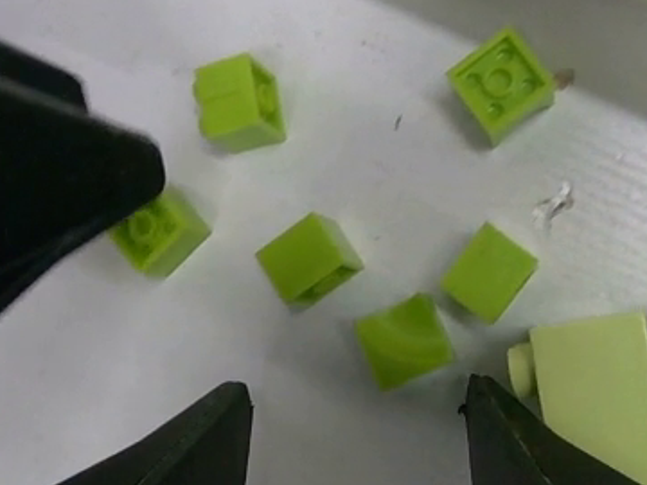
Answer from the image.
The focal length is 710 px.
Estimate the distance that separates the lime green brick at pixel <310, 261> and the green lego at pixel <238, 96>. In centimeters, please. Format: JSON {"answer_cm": 3.9}
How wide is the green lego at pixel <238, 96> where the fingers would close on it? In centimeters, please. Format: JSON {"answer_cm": 1.8}
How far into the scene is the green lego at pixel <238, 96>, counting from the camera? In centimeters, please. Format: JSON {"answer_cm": 15.0}
